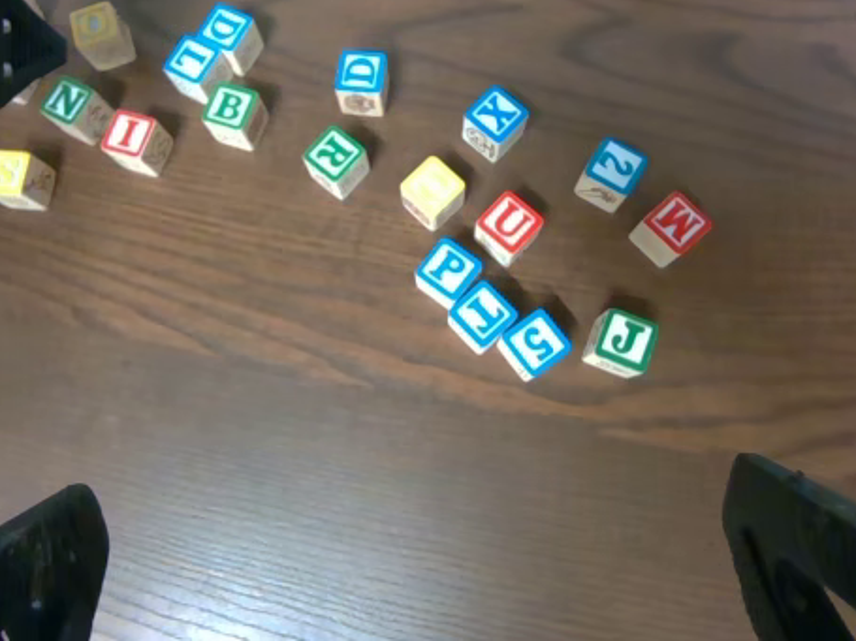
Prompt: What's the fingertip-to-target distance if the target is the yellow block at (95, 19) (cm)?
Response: About 45.0 cm straight-line.

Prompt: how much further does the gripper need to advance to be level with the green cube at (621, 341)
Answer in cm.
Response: Still 23.6 cm.

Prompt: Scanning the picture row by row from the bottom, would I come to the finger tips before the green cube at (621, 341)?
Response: Yes.

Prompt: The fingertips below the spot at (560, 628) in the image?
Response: No.

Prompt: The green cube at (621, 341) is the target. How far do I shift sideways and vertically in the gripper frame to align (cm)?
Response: Aligning the claw with the green cube at (621, 341) in the gripper's own frame takes 12.7 cm to the right and 9.5 cm down.

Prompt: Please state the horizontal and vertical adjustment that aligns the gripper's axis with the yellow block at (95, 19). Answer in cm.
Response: Move the gripper 21.2 cm to the left and 7.4 cm up.

